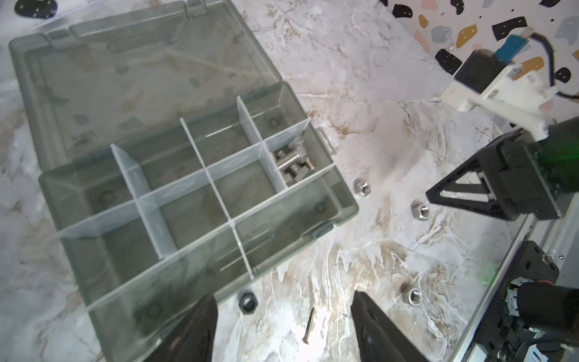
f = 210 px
If you average the pixel positions of the silver nut at (421, 210) and the black nut at (248, 300), is the result to the left or right of the silver nut at (421, 210)?
Answer:
Left.
Turned a quarter turn clockwise, would the silver nut at (421, 210) sit above the black nut at (248, 300) in the picture?
Answer:
No.
